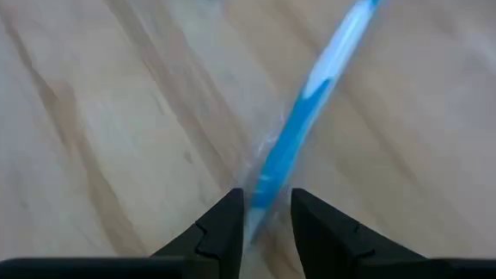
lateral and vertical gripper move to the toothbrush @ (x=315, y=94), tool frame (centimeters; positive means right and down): (2.3, -3.6)
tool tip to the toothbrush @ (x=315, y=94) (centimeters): 5.0
